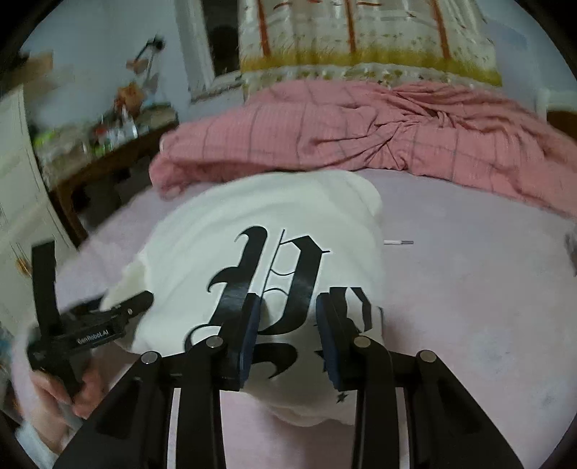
The surface at column 461, row 335 — depth (millimeters)? A rough figure will do. Answer: 154
how far is it the surface at column 272, row 262 to the surface at column 421, row 336
Report lengths in millimeters. A rough figure will do. Answer: 158
Camera distance of the surface at column 421, row 115 (millimeters)? A rough figure will do. Answer: 526
How far back from the lens is the surface at column 441, row 160 (millimeters)? A rough figure will do. Answer: 397
